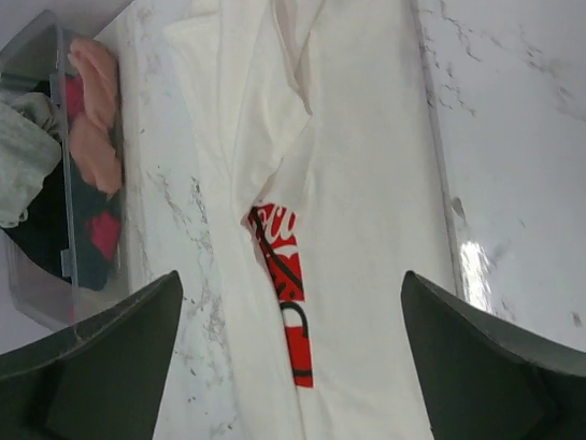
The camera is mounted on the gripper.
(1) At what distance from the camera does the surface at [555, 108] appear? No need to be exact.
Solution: 24 centimeters
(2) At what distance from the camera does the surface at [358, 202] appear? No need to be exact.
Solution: 33 centimeters
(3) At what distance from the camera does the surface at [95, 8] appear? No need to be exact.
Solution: 57 centimeters
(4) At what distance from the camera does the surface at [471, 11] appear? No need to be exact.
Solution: 27 centimeters
